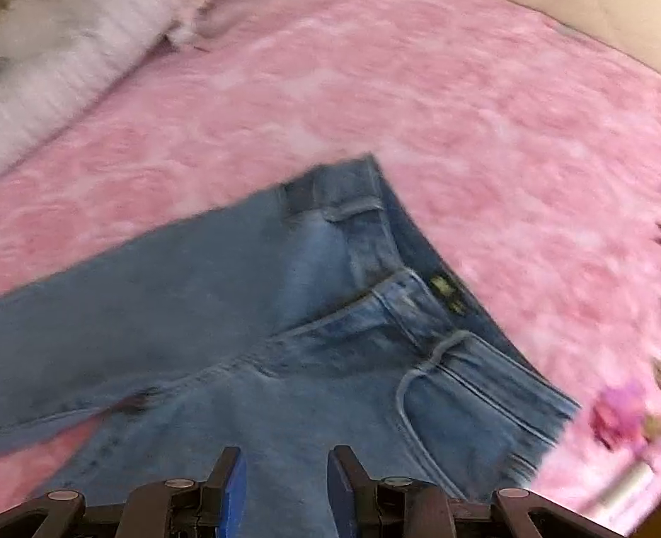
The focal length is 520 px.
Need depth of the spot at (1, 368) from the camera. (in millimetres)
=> 491 mm
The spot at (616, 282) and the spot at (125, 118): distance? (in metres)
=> 0.66 m
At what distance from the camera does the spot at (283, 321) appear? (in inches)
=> 17 in
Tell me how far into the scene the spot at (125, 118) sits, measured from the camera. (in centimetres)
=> 72 cm
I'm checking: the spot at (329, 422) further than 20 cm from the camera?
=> yes
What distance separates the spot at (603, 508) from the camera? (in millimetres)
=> 321 mm
